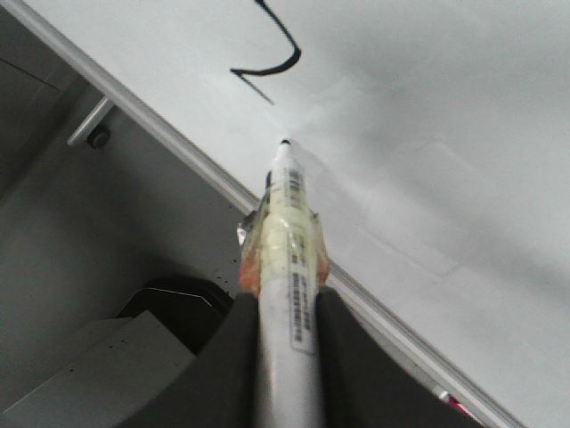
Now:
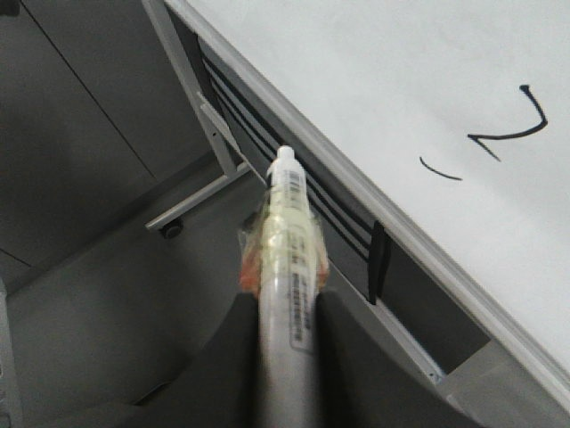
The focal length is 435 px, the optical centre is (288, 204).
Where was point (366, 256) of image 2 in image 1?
hidden
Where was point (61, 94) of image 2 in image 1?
out of view
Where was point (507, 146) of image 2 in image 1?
[273, 85]
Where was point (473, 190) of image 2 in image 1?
[263, 139]
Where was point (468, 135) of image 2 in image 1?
[231, 70]
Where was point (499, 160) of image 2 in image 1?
[272, 103]
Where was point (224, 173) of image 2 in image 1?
hidden
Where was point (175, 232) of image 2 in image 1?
[102, 140]
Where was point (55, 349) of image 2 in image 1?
[33, 282]
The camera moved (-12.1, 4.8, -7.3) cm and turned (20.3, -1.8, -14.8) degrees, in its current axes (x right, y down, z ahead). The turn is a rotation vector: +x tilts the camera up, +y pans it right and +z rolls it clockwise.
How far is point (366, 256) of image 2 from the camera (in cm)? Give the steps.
In image 1: hidden, so can't triangulate
Depth by eye ≈ 51.9 cm
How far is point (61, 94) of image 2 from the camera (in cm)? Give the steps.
In image 1: out of view, so can't triangulate
Depth by eye ≈ 88.7 cm
